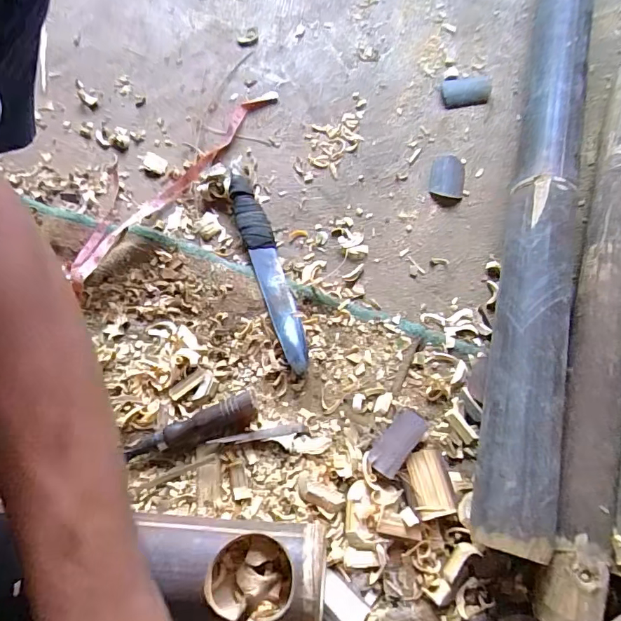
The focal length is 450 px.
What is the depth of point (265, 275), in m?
0.524
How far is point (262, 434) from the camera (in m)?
0.471
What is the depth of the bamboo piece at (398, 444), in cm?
47.3
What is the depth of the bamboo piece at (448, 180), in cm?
58.3
